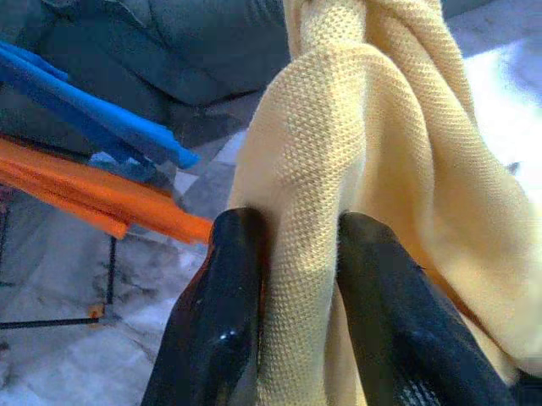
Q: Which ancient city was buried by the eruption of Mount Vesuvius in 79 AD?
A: Pompeii
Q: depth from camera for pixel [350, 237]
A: Close to 3.1 in.
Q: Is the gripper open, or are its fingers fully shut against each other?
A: It's partly open, with cloth between its two fingers.
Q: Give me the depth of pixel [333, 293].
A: Depth: 3.3 in.
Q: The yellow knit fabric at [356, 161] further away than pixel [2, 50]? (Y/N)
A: N
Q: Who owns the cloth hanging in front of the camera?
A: Can't tell from the photo
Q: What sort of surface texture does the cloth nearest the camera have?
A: A bumpy, waffle-like weave
